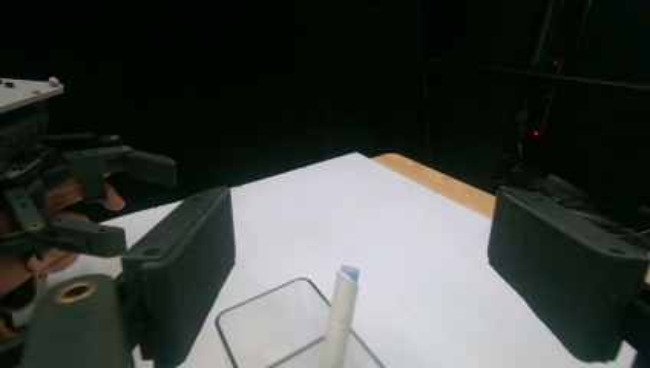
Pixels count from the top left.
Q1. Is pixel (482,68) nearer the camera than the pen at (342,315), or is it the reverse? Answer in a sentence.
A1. Of pixel (482,68) and the pen at (342,315), the shallower in depth is the pen at (342,315).

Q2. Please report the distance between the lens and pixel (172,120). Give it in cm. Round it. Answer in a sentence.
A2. Pixel (172,120) sits 89 cm from the camera.

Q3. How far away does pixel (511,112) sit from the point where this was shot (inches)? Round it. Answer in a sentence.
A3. The distance between the lens and pixel (511,112) is 67 in.

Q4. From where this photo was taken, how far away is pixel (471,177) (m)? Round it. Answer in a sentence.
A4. The range from the camera to pixel (471,177) is 1.72 m.

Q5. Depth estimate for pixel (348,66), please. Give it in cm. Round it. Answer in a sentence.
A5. From where the picture was taken, pixel (348,66) is about 121 cm away.

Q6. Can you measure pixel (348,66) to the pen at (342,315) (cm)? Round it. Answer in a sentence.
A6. Measured in 3D, the distance from pixel (348,66) to the pen at (342,315) is 115 cm.

